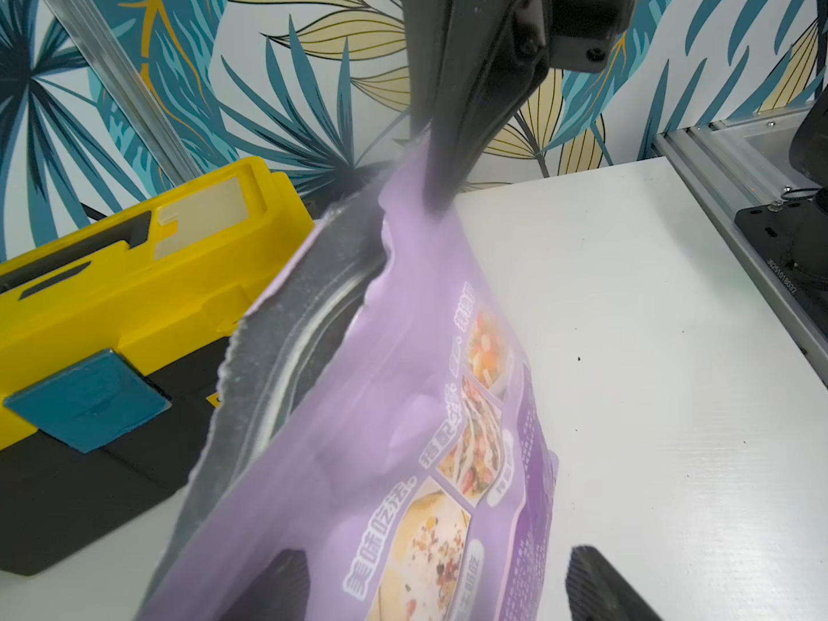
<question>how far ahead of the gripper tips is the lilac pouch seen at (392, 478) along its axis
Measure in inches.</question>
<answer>approximately 0.9in</answer>
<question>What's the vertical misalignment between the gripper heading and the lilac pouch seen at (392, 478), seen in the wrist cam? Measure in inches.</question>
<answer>up 0.1in</answer>
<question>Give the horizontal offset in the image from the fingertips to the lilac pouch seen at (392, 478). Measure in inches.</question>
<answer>left 0.5in</answer>
